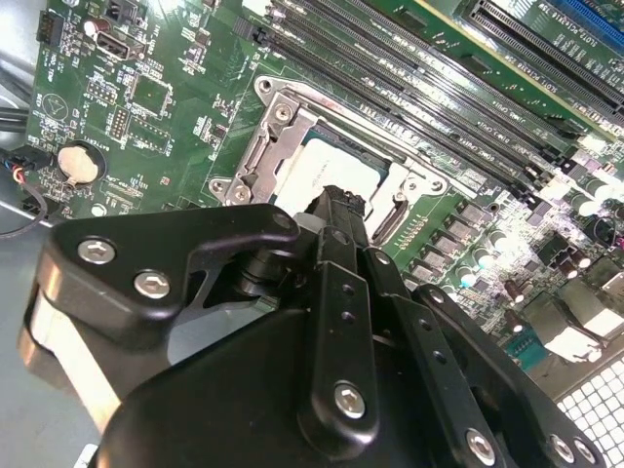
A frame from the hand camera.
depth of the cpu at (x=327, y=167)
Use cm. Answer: About 18.0 cm
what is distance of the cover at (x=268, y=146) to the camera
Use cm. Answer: About 17.9 cm
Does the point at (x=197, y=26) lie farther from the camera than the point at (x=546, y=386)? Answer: No
